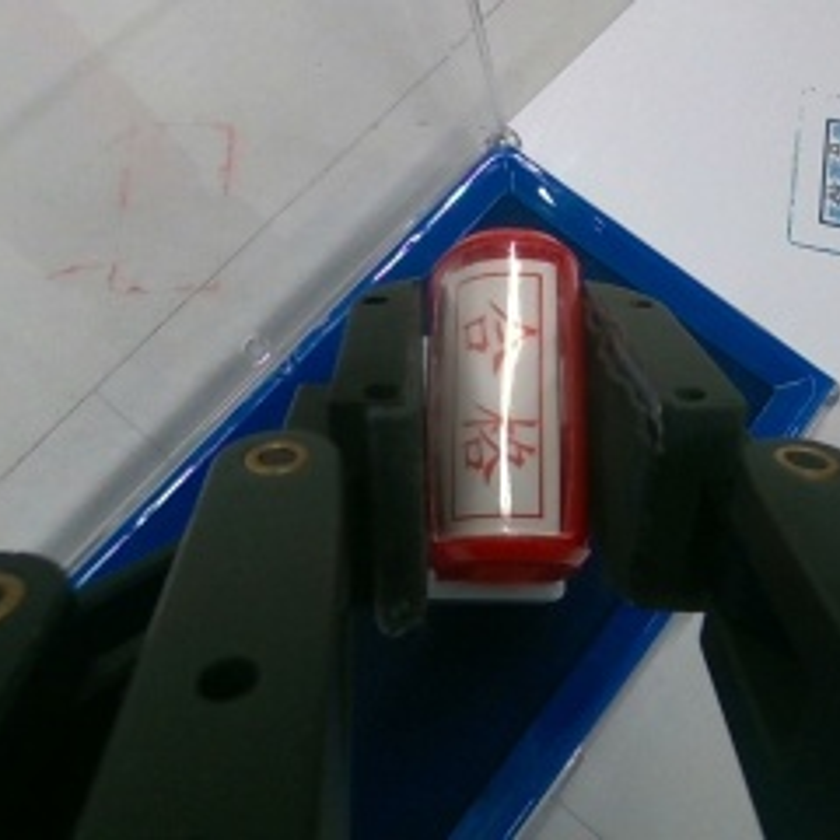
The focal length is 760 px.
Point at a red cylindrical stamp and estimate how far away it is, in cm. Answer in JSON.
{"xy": [505, 428], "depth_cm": 10.2}
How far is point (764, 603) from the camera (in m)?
0.07
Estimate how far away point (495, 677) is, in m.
0.13
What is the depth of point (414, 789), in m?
0.12
